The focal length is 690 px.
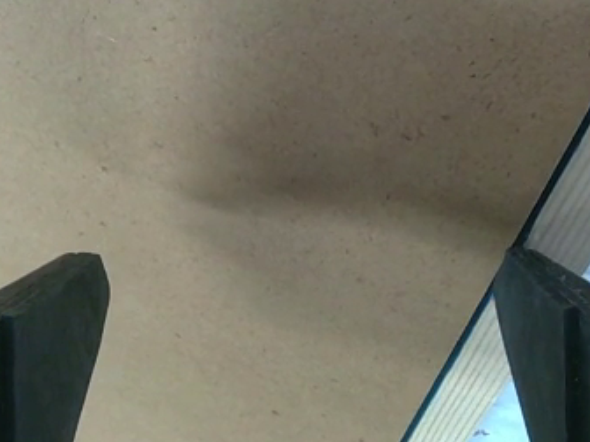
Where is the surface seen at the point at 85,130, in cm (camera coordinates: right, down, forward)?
(-5.3, -2.3, 17.5)

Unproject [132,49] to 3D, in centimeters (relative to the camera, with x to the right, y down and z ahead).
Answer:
(-3.6, -3.9, 15.5)

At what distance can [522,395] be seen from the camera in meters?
0.133

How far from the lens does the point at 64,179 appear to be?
0.619 ft

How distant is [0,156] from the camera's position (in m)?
0.192

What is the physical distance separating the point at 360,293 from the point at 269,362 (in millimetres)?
46

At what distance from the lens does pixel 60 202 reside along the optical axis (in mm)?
195

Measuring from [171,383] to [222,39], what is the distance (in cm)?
13.0

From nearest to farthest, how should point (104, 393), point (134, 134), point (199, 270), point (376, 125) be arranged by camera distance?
point (376, 125) → point (134, 134) → point (199, 270) → point (104, 393)

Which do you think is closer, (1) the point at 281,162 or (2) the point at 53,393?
(2) the point at 53,393

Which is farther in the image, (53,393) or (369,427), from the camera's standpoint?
(369,427)

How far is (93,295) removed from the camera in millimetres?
145

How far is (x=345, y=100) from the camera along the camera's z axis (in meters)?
0.144

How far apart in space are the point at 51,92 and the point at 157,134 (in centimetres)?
2.9

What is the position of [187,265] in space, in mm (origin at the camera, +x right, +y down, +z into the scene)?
(-30, 12, 193)

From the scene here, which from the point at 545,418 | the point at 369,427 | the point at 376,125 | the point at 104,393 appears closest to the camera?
the point at 545,418

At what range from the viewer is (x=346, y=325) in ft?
0.614

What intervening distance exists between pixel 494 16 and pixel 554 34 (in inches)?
0.44

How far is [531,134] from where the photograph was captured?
135 mm

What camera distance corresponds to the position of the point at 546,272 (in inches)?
4.85

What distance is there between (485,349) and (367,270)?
37 millimetres

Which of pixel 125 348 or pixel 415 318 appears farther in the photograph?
pixel 125 348

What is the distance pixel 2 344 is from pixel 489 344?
11.6 cm
